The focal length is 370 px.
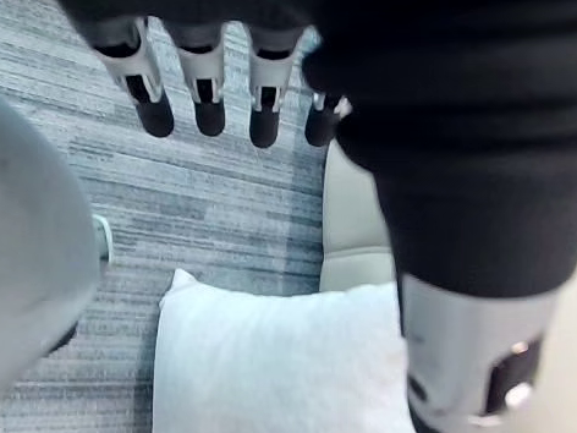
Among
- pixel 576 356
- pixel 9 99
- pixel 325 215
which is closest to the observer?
pixel 576 356

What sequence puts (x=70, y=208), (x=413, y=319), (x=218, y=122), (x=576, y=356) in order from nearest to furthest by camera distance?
(x=413, y=319)
(x=70, y=208)
(x=218, y=122)
(x=576, y=356)

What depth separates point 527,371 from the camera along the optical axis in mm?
68

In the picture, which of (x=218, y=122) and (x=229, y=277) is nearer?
(x=218, y=122)

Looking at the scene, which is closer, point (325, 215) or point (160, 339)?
point (160, 339)

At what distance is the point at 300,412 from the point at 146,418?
26.0 centimetres

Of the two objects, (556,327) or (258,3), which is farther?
(556,327)

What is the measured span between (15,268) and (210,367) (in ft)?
1.015

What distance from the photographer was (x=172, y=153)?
1.713 ft

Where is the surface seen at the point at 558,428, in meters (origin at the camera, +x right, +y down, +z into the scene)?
(0.199, 0.157, 0.289)

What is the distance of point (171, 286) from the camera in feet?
1.613

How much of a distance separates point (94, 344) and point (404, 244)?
0.478 metres

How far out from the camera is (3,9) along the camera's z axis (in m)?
0.449

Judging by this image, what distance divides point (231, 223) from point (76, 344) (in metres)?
0.252

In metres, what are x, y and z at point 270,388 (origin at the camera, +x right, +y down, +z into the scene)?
(-0.016, 0.150, 0.323)

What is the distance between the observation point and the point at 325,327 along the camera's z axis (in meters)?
0.311

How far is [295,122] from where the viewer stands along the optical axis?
63.1 cm

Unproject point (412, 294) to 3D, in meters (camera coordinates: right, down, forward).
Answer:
(0.022, 0.014, 0.066)

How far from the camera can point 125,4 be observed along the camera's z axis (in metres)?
0.079

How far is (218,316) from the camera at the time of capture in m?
0.403

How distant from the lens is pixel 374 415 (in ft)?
0.878

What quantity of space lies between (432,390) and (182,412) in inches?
15.42

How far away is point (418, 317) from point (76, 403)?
48.8 cm
